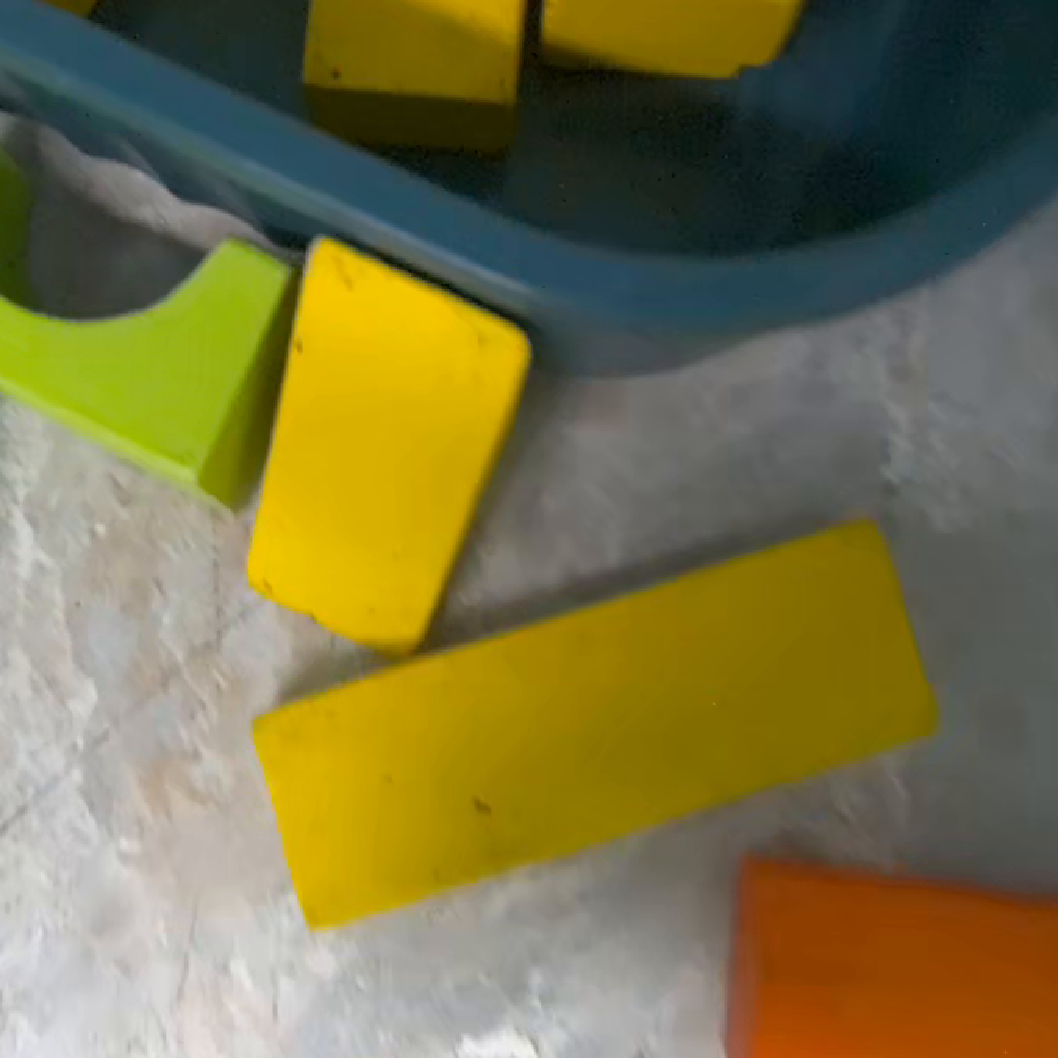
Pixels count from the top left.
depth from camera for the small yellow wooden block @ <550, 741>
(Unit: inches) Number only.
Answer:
5.7
